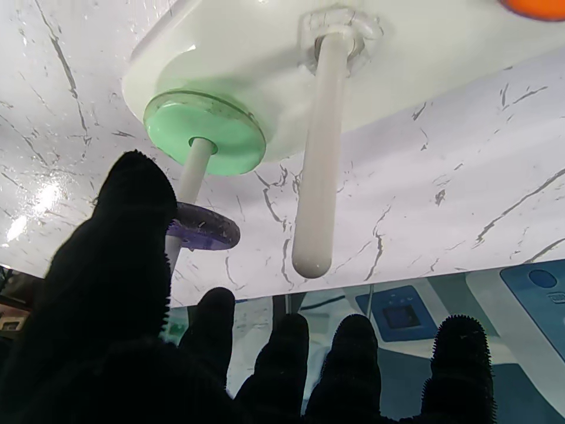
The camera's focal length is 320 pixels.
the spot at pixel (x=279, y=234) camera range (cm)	28.6
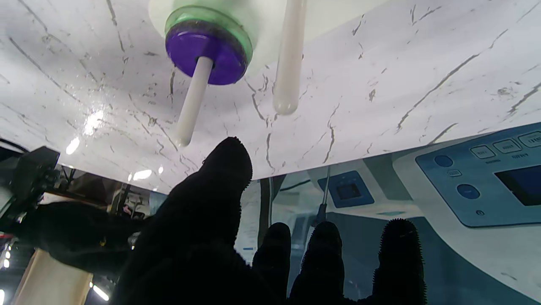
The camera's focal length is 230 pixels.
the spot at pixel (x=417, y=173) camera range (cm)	44.3
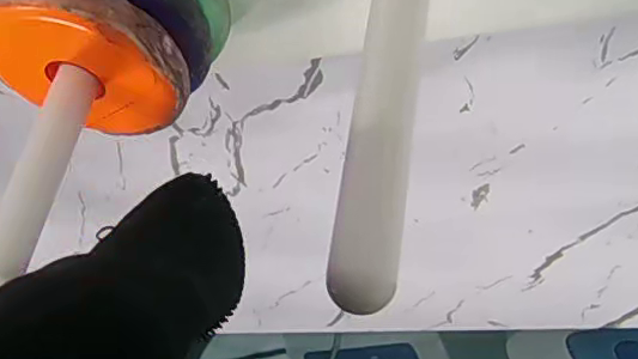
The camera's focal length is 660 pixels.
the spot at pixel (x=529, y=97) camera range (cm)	19.9
